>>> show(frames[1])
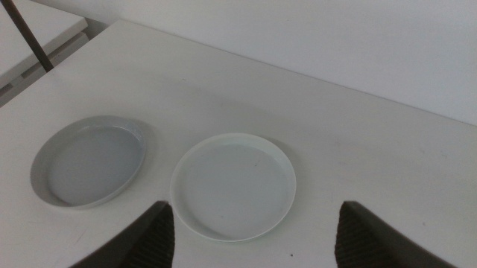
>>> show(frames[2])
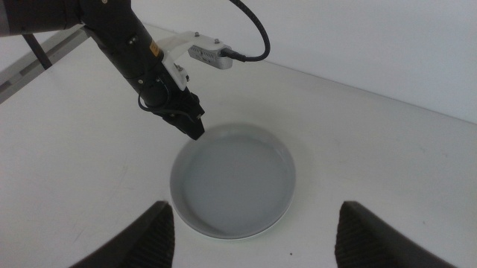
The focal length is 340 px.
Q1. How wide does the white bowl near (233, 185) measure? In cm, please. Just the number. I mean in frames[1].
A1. 18.8

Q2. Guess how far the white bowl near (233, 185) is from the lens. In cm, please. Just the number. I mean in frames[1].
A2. 51.9

